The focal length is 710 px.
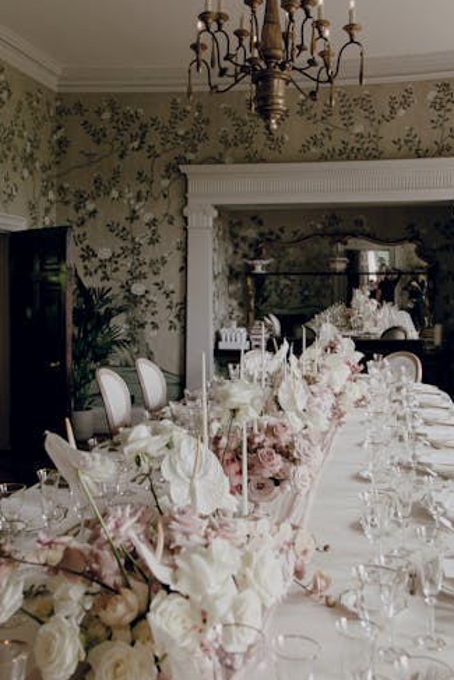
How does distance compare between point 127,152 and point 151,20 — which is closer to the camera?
point 151,20

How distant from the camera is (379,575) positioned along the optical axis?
1253mm

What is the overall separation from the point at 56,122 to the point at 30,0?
1.63m

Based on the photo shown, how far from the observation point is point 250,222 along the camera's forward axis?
668 centimetres

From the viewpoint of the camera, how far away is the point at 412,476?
1.85m

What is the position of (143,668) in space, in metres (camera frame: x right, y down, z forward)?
(-0.12, 0.46, 1.03)

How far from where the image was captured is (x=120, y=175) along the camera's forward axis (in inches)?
237

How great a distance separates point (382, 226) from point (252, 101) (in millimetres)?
4004

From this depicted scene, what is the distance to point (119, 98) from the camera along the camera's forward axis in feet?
19.6

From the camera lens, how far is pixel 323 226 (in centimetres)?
657

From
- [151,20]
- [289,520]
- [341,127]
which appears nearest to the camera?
[289,520]

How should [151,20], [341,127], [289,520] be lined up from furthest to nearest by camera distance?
[341,127] → [151,20] → [289,520]

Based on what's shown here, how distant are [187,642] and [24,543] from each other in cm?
79

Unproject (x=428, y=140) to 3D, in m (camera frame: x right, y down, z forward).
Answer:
(1.60, -1.59, 5.57)

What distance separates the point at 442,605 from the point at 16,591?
0.86 m

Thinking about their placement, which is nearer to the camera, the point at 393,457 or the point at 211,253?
the point at 393,457

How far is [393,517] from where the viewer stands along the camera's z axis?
1.68m

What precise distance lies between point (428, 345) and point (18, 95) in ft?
13.1

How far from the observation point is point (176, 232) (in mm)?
5978

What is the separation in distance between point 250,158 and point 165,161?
73 cm

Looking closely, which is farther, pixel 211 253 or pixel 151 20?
pixel 211 253

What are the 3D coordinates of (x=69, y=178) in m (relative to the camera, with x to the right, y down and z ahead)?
(-1.37, -1.40, 6.07)

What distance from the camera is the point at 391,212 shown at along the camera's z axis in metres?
6.43
